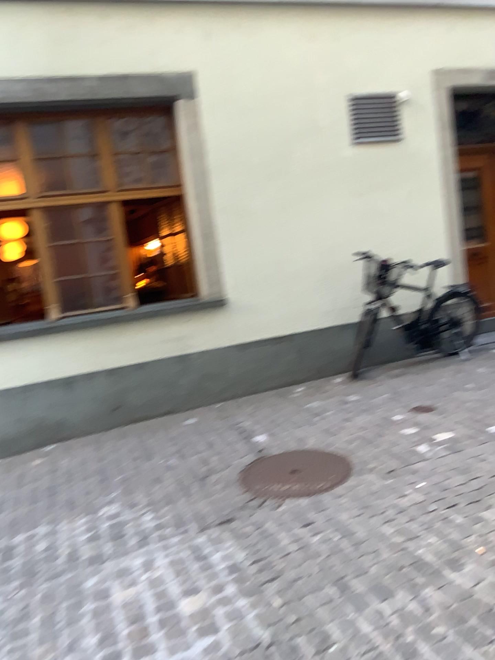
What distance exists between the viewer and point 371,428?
13.3 feet

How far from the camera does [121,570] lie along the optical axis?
8.58 ft

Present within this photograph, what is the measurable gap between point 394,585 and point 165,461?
2.21 metres

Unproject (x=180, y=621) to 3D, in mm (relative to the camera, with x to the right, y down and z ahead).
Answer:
(-257, 1168, 2145)

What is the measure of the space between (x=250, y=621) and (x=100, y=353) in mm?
3299

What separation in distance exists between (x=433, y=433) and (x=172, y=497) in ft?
5.90

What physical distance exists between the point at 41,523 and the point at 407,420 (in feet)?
8.53

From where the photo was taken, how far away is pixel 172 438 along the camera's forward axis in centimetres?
450

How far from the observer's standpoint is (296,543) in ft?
8.49

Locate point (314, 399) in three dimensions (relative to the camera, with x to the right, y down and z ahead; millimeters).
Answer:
(620, 699, 4988)

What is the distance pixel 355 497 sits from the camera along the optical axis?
9.78 ft

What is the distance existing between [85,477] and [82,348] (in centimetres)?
135

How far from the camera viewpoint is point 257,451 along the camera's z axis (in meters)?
3.95

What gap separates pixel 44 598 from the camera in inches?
98.7

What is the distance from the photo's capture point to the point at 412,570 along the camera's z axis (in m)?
2.21

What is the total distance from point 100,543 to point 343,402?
2.51 m

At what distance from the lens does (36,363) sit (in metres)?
4.78

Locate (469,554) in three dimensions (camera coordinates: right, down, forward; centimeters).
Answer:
(91, 95, 224)
